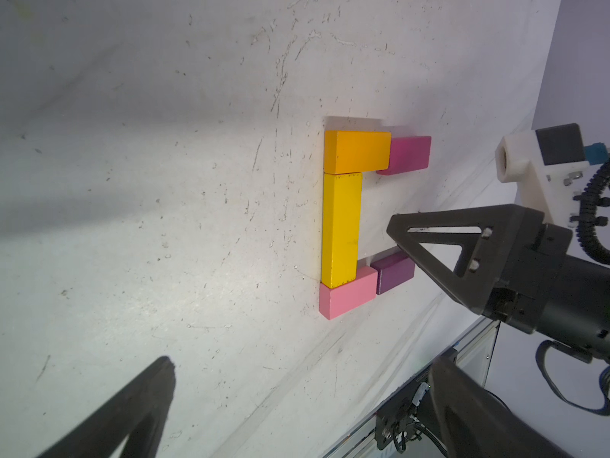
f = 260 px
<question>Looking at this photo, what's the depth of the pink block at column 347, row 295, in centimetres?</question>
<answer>23.4 cm.</answer>
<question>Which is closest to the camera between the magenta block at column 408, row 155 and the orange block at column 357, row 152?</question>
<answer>The orange block.</answer>
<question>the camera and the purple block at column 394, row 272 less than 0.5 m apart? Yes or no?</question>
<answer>Yes.</answer>
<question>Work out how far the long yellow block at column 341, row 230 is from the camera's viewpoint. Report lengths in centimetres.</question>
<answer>20.9 cm.</answer>
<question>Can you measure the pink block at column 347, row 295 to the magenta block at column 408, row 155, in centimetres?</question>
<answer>13.2 cm.</answer>
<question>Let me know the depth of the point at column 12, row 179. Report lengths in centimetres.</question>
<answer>11.0 cm.</answer>
